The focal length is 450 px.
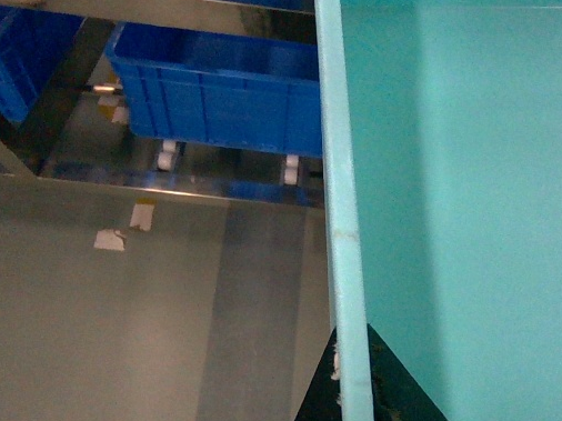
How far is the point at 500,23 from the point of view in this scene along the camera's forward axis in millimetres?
191

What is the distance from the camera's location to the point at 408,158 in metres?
0.172

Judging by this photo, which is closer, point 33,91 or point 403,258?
point 403,258

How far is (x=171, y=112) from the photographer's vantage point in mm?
776

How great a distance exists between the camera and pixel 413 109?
7.01 inches

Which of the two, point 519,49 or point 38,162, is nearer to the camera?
point 519,49

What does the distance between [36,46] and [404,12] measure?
2.485ft

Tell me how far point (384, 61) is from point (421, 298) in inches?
3.89

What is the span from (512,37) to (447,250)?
0.100 meters

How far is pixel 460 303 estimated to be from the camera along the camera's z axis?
0.508 ft

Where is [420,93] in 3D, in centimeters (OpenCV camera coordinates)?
(5.6, -4.7, 18.1)

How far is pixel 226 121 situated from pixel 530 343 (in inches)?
27.02

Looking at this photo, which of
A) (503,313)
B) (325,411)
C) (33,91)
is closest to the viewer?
(325,411)

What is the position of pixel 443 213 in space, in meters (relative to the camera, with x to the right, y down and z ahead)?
(0.060, 0.001, 0.163)

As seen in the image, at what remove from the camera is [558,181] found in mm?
166

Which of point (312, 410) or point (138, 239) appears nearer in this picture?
point (312, 410)

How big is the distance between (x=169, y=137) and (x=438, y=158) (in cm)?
70.6

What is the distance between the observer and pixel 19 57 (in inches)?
29.32

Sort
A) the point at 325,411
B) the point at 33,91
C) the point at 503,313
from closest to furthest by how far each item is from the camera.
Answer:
the point at 325,411 < the point at 503,313 < the point at 33,91

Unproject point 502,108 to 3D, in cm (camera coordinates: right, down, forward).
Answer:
(8.9, -4.1, 17.7)

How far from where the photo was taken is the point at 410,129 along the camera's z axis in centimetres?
17.5

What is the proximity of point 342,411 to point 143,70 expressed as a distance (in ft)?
2.376

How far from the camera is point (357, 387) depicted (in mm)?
70
